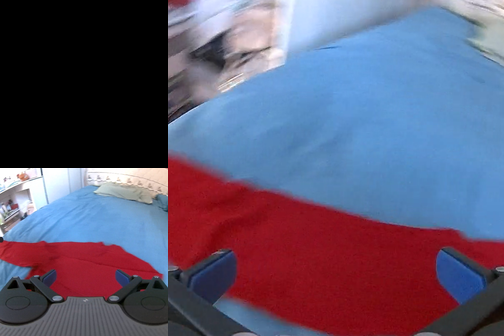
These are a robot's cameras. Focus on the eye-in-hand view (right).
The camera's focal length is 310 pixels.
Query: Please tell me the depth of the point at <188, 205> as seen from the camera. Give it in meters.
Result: About 0.28 m.
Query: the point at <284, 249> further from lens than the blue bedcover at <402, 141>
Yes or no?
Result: no
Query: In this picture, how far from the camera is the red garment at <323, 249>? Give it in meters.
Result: Roughly 0.29 m.
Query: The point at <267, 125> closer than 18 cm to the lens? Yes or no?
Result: no
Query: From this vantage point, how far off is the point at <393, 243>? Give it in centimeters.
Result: It's 31 cm away.
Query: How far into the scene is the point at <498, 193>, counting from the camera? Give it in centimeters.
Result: Maybe 41 cm.
